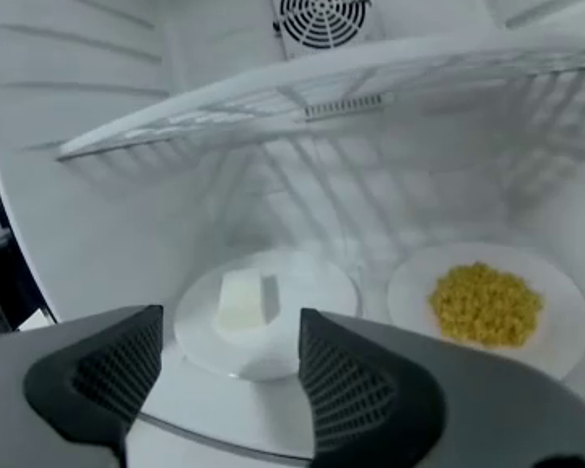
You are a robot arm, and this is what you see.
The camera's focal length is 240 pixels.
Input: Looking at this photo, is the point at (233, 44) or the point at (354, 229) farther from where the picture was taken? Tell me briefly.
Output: The point at (354, 229), I'd say.
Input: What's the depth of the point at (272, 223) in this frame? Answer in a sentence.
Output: I'd estimate 28.8 cm.
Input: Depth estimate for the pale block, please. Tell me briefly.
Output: About 18.9 cm.
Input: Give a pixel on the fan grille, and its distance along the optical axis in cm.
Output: (319, 7), 17.0 cm
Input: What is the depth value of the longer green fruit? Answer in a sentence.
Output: I don't see any longer green fruit in this image.
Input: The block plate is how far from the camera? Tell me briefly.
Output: Estimated at 15.5 cm.
